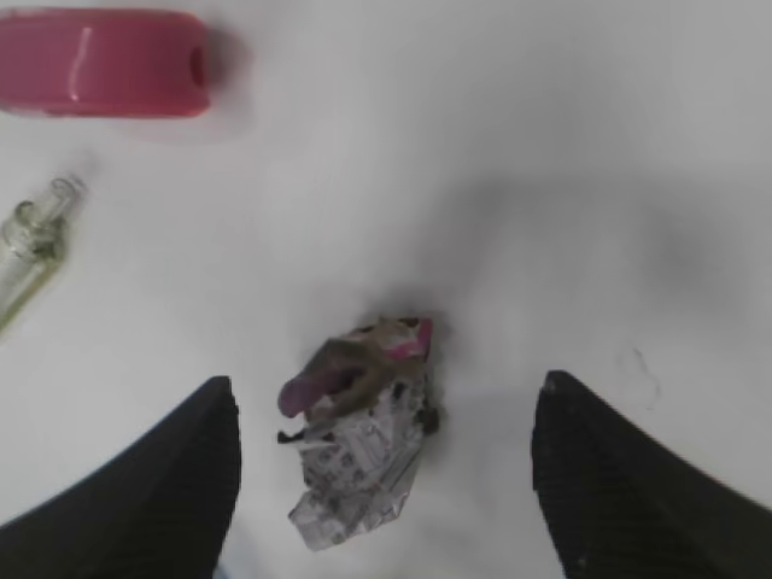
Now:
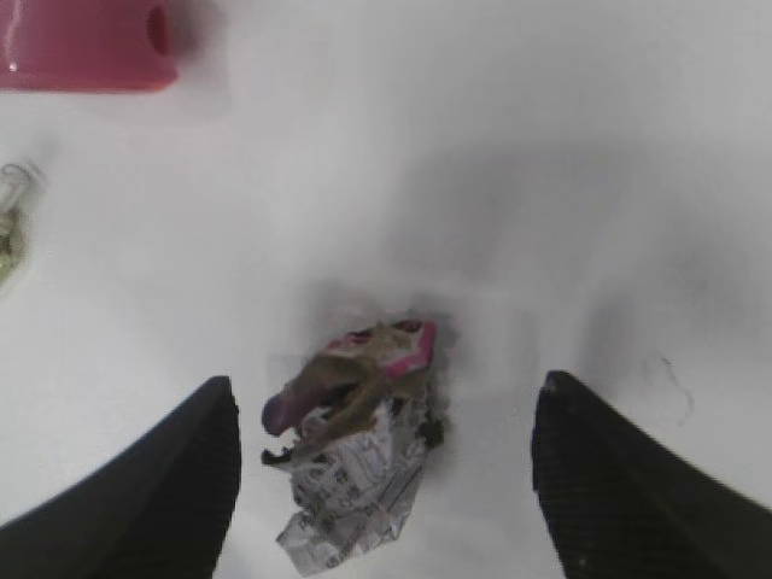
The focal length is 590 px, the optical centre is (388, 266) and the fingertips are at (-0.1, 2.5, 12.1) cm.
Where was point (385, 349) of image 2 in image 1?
[388, 335]
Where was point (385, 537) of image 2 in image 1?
[386, 516]
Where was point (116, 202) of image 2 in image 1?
[151, 211]
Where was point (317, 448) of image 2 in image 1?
[327, 425]
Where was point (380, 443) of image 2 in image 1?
[382, 426]
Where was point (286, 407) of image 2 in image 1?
[300, 387]
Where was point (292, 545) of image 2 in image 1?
[302, 522]
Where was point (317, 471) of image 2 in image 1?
[325, 455]
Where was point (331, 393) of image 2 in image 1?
[339, 379]
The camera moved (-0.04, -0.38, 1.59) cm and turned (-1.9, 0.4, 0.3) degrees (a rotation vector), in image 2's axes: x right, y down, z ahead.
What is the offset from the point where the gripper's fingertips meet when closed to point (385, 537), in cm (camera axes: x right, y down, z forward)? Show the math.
In image 1: (386, 516)
Lens distortion: small
Without the rotation = (386, 516) rotated by (1.9, -0.4, -0.3) degrees = (383, 493)
Shift in y = 493 − 537 = -44 px
Pixels from centre = 493 − 266 = 227 px
Depth = (focal length × move down − pixels from centre × move ahead) / shift = (590 × (-0.38) − 227 × 1.59) / (-44) = (-224.2 − 360.93) / (-44) = -585.13 / (-44) = 13.3 cm
Right of the camera = (x − centre x) × depth / focal length = (385 − 388) × 13.3 / 590 = -0.1 cm
Down from the camera = (y − centre y) × depth / focal length = (537 − 266) × 13.3 / 590 = 6.1 cm
From the fingertips = (right, down, depth) − fingertips = (-0.1, 6.1, 13.3) − (-0.1, 2.5, 12.1) = (0.0, 3.6, 1.2) cm
Would closing now pinch that exact spot? no
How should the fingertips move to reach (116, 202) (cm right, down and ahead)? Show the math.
In image 1: (151, 211)
Lens distortion: small
Without the rotation = (151, 211) rotated by (1.9, -0.4, -0.3) degrees = (145, 192)
Shift in x = 145 − 116 = 29 px
Pixels from centre = 145 − 388 = -243 px
Depth = (focal length × move right − pixels from centre × move ahead) / shift = (590 × (-0.04) − (-243) × 1.59) / 29 = (-23.6 − (-386.37)) / 29 = 362.77 / 29 = 12.5 cm
Right of the camera = (x − centre x) × depth / focal length = (116 − 388) × 12.5 / 590 = -5.8 cm
Down from the camera = (y − centre y) × depth / focal length = (202 − 266) × 12.5 / 590 = -1.4 cm
From the fingertips = (right, down, depth) − fingertips = (-5.8, -1.4, 12.5) − (-0.1, 2.5, 12.1) = (-5.7, -3.9, 0.4) cm
Would closing now pinch that exact spot? no
